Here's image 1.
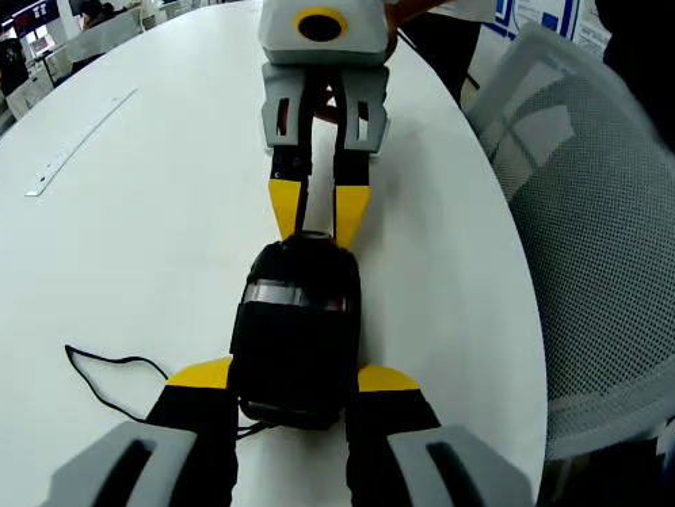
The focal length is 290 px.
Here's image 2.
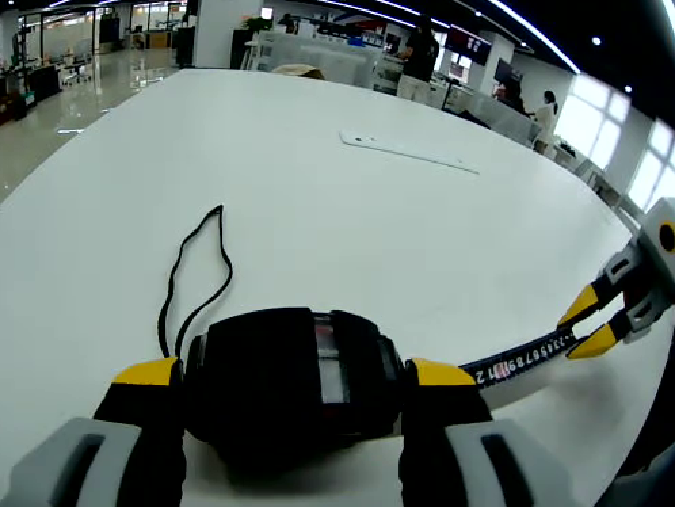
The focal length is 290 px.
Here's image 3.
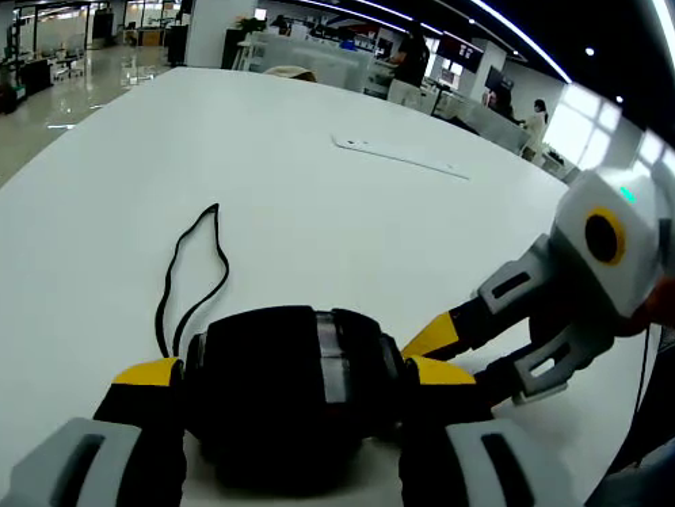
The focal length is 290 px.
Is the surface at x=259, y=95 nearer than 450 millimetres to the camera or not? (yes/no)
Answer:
no
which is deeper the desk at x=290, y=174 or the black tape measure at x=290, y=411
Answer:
Between the desk at x=290, y=174 and the black tape measure at x=290, y=411, the object deeper in the scene is the desk.
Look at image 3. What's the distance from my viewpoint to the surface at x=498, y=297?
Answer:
The scene depth at the surface at x=498, y=297 is 149 millimetres.
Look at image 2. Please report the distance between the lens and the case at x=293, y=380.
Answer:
Measured from the camera, the case at x=293, y=380 is 77 millimetres away.
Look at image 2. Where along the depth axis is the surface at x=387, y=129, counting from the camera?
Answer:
The surface at x=387, y=129 has a depth from the camera of 561 millimetres.
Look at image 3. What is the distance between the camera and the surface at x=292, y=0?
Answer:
The surface at x=292, y=0 appears at a camera distance of 4352 millimetres.
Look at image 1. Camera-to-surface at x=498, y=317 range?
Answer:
Looking through the camera, the surface at x=498, y=317 is about 187 millimetres away.
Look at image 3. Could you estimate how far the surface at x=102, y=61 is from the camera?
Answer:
The surface at x=102, y=61 sits 2961 millimetres from the camera.
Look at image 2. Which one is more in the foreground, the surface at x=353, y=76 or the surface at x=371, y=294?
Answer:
Comparing how far the surface at x=353, y=76 and the surface at x=371, y=294 are from the camera, the nearer is the surface at x=371, y=294.
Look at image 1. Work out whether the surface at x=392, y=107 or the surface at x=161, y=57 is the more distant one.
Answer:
Of the surface at x=392, y=107 and the surface at x=161, y=57, the one with the larger depth is the surface at x=161, y=57.
